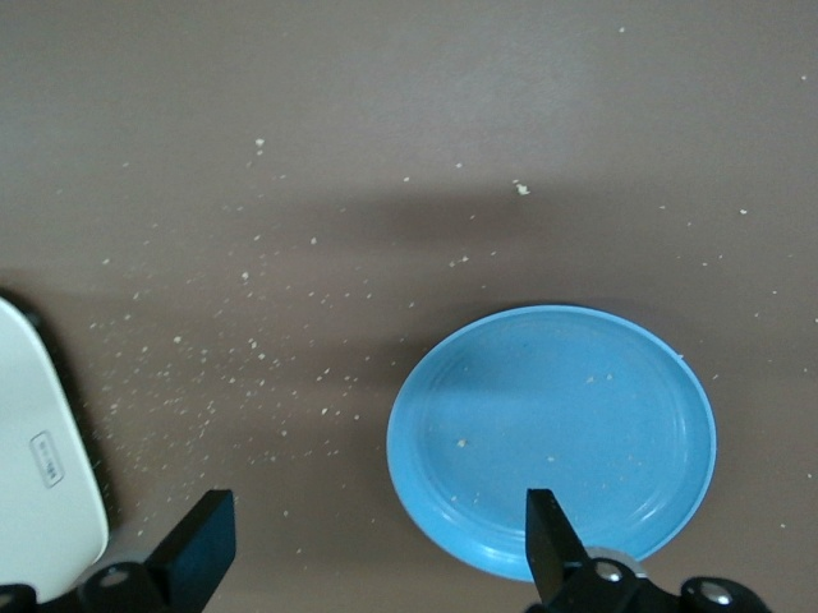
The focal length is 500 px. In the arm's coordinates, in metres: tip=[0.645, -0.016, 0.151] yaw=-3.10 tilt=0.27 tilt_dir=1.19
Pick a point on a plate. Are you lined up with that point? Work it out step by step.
Plate: at (566, 401)
Going straight down, the gripper lands at: (425, 325)
Gap right in the picture ≈ 0.090 m
Gap up in the picture ≈ -0.045 m
Picture right, in the arm's axes = (cos(yaw), sin(yaw)) = (cos(-3.10), sin(-3.10)) = (-0.999, -0.042)
Picture up, in the arm's axes = (-sin(yaw), cos(yaw)) = (0.042, -0.999)
Move = gap right * picture right + gap up * picture up = 0.090 * (-0.999, -0.042) + (-0.045) * (0.042, -0.999) = (-0.092, 0.041) m
New position = tip + move = (0.645, -0.016) + (-0.092, 0.041) = (0.553, 0.025) m
Distance to move = sqrt((-0.092)^2 + 0.041^2) = 0.101 m
Lined up (within 0.02 m)? 0.101 >= 0.02, so no
